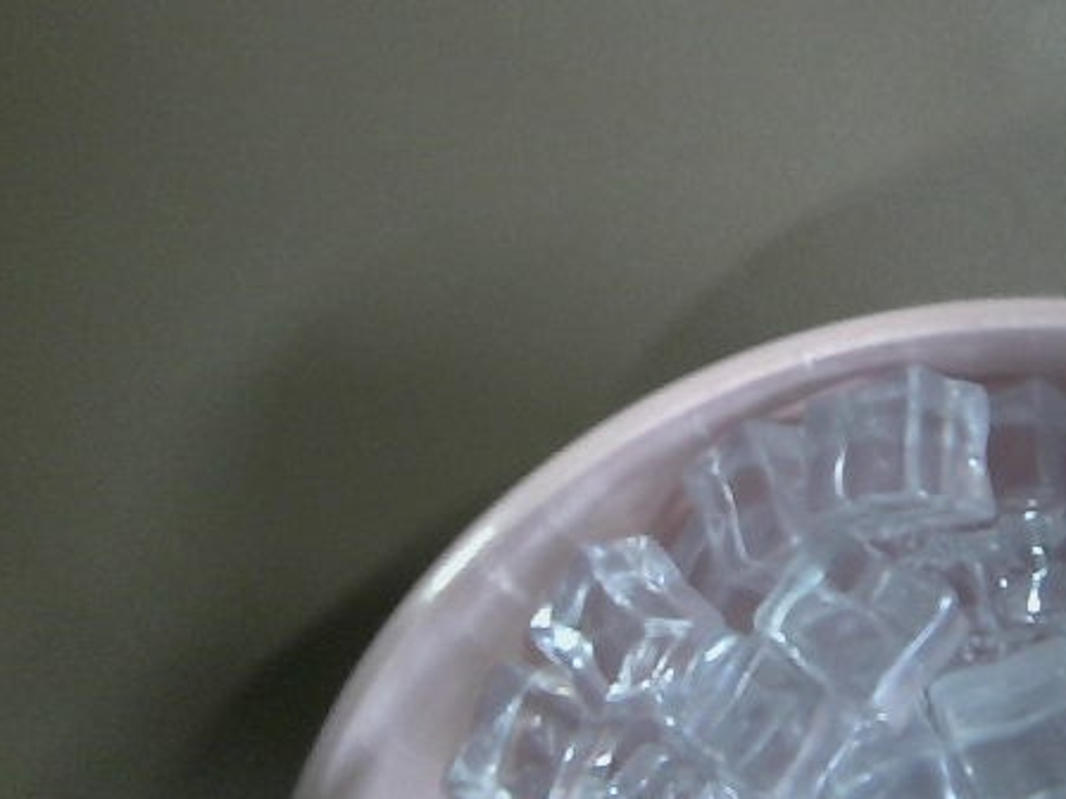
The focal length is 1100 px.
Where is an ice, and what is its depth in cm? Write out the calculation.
Pixel: (864, 624)
Edges: (788, 569), (939, 669)
Span in pixels = √((939 − 788)² + (669 − 569)²) = 181 px
Real span ≈ 2.8 cm
Depth = focal length × real span ÷ span in pixels = 1100 × 2.8 ÷ 181 = 17.0 cm
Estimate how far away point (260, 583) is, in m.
0.238
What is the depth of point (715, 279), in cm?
23.1
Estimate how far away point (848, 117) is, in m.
0.228
